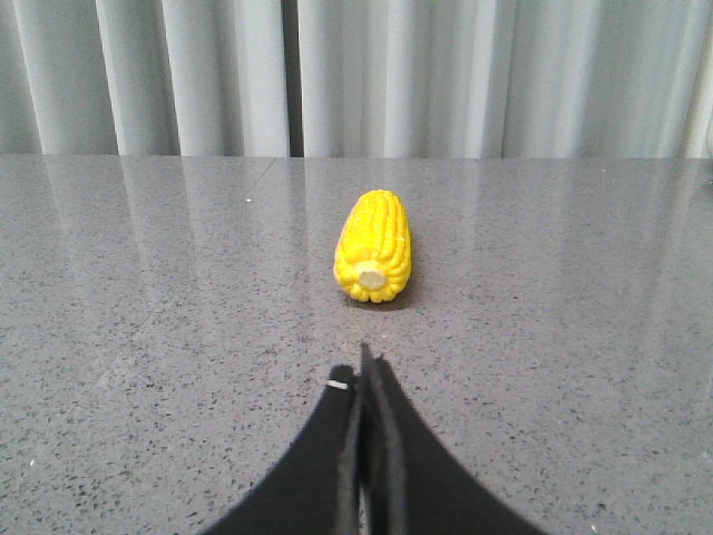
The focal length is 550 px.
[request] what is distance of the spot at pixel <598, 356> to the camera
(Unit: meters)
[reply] ~0.304m
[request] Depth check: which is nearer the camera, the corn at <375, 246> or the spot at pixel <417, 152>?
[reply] the corn at <375, 246>
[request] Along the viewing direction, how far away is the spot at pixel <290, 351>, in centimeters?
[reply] ~30.8cm
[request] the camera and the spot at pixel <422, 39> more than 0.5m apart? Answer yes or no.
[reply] yes
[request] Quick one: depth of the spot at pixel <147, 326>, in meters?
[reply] ~0.336m
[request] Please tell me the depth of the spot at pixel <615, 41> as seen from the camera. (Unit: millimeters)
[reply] ~699mm
